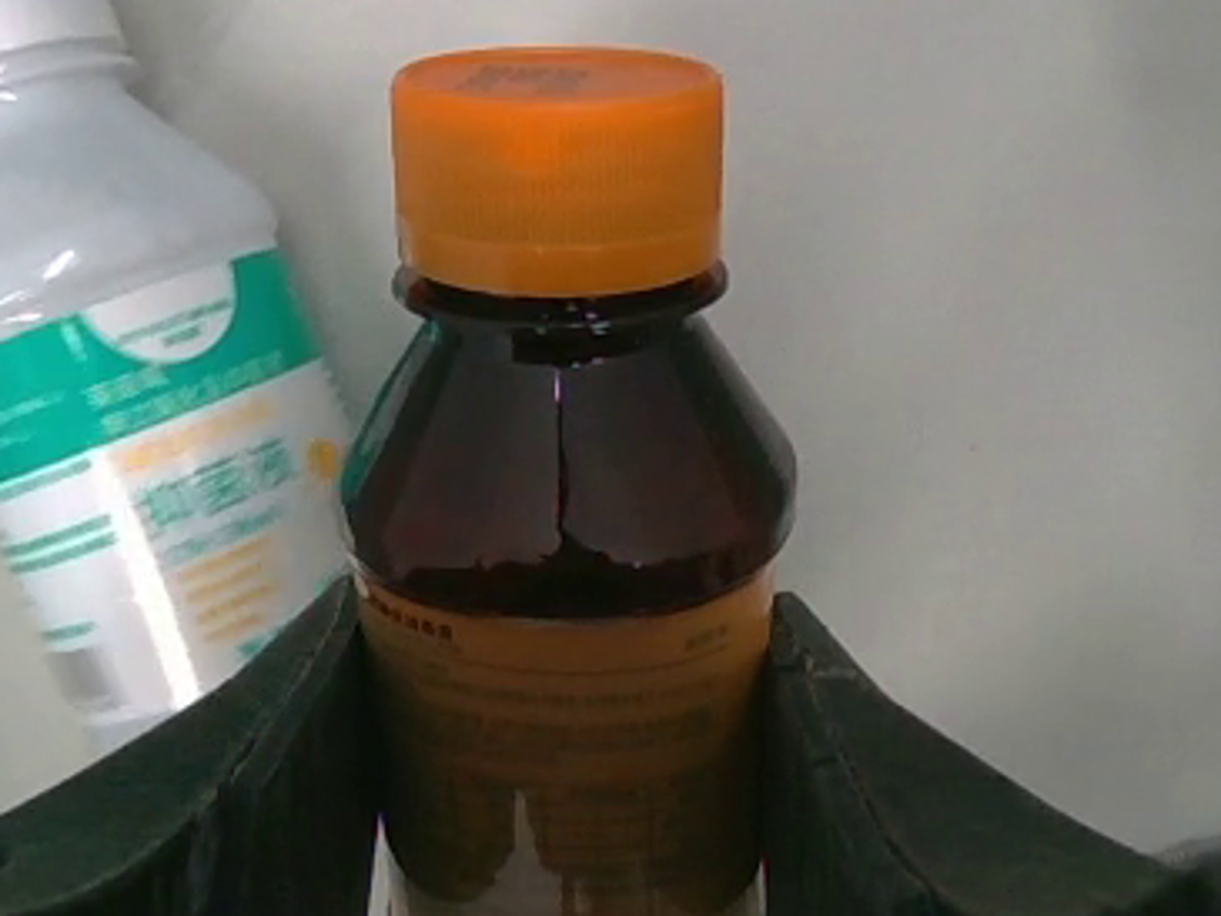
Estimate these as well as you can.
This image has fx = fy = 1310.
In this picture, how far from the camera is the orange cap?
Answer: 9.9 cm
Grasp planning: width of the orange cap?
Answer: 2.6 cm
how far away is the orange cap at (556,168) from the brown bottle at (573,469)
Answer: 2.4 cm
